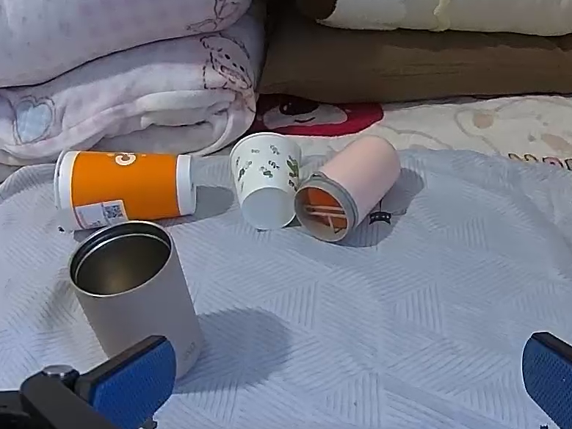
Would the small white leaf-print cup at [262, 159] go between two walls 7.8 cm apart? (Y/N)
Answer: Y
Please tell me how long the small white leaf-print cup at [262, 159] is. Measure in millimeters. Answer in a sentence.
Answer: The actual length of the small white leaf-print cup at [262, 159] is close to 97 mm.
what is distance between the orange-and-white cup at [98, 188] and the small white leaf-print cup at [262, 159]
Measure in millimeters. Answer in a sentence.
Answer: The direct distance between the orange-and-white cup at [98, 188] and the small white leaf-print cup at [262, 159] works out to 162 mm.
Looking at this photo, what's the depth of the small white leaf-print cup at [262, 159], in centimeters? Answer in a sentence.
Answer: The distance between the lens and the small white leaf-print cup at [262, 159] is 51.5 cm.
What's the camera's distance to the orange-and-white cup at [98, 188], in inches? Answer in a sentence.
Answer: The estimated depth of the orange-and-white cup at [98, 188] from the camera is 19.2 in.
